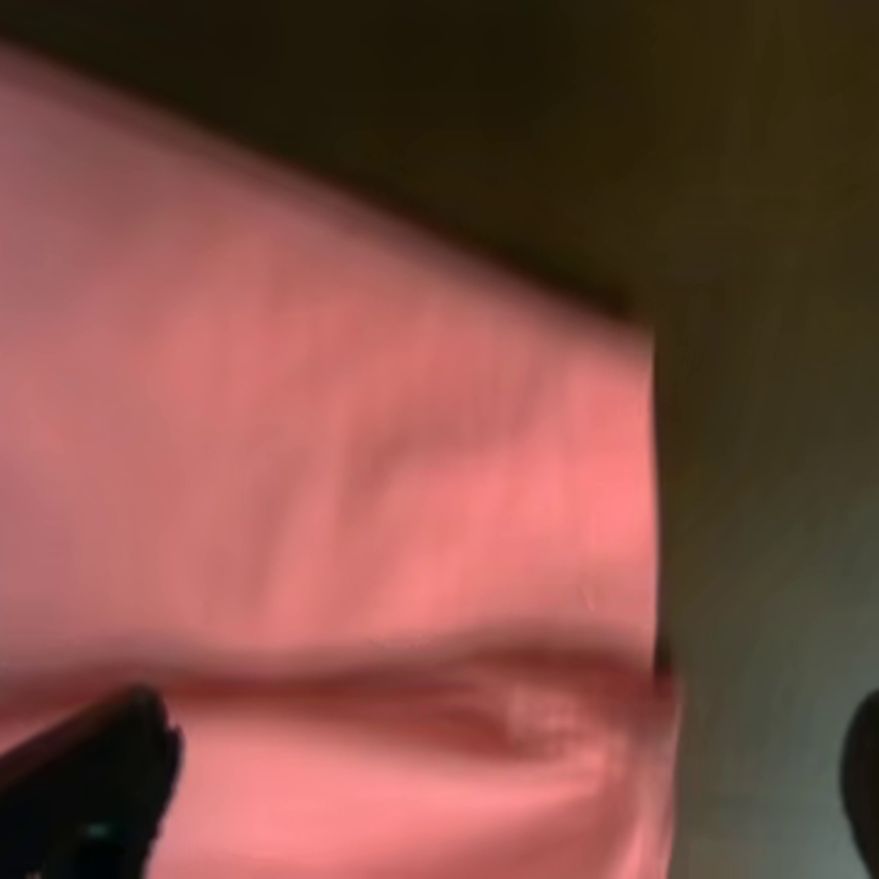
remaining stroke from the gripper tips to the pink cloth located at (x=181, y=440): 5.3 inches.
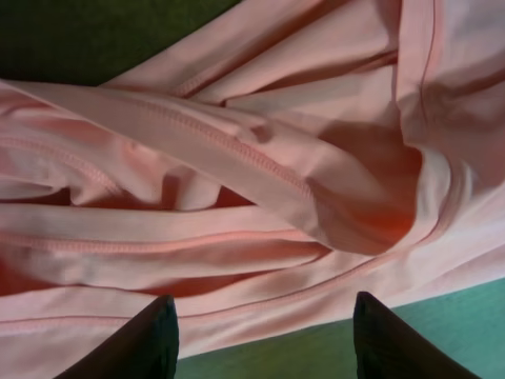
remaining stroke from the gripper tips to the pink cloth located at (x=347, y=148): 4.1 inches.
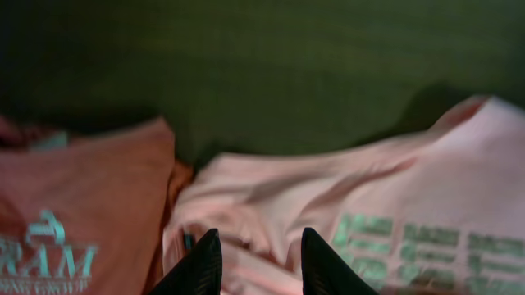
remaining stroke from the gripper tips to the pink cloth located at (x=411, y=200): 6.6 inches.
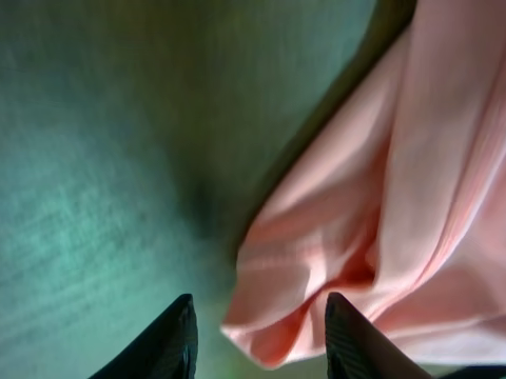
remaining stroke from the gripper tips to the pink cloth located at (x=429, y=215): 0.7 inches.
